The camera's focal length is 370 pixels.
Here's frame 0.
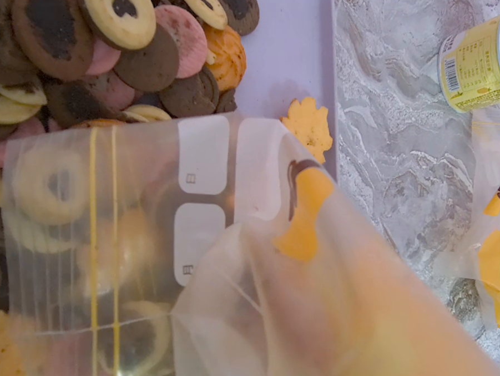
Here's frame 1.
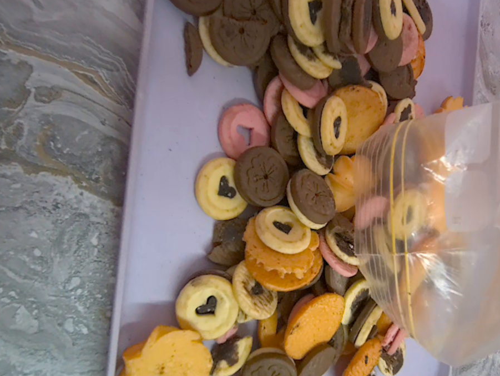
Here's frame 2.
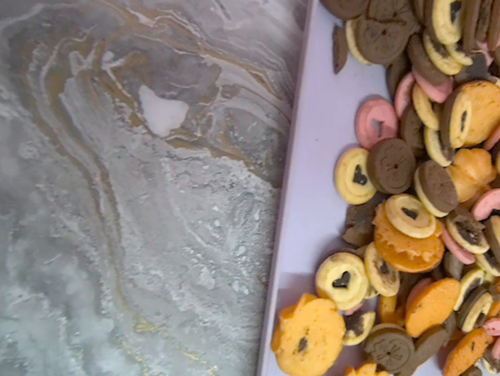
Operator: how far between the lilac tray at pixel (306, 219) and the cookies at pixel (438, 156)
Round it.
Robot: 9 cm.
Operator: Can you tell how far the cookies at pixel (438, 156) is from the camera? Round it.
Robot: 21 cm.
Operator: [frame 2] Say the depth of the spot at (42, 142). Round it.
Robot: 17 cm.
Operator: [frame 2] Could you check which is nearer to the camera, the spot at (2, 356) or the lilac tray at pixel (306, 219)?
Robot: The spot at (2, 356).
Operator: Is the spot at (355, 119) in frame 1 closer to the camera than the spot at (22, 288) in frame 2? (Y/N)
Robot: N.
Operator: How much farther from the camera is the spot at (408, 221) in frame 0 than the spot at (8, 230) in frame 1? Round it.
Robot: 16 cm.
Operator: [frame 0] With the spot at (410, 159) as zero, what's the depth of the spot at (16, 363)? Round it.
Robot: -18 cm.
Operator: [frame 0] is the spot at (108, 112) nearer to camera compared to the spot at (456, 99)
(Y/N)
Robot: Y.
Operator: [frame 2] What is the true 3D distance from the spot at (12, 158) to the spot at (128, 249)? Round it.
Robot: 5 cm.
